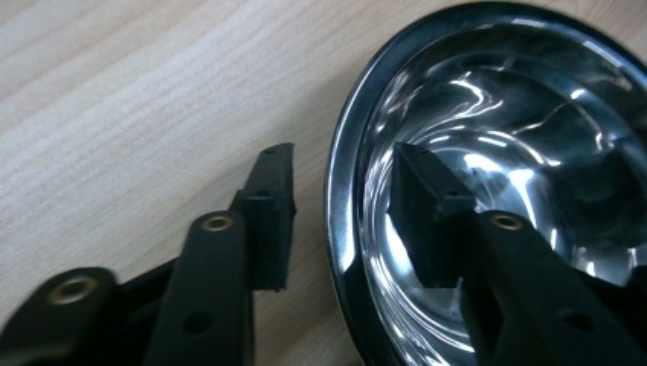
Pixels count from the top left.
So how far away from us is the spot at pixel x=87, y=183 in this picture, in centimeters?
Close to 10.8 cm.
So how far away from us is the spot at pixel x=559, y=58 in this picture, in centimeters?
Close to 11.1 cm.
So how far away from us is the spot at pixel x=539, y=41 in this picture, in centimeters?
Close to 11.2 cm.
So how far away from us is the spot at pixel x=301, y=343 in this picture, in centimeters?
Close to 11.2 cm.
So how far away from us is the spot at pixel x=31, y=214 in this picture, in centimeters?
Close to 10.3 cm.
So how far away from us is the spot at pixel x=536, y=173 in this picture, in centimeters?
Close to 12.7 cm.
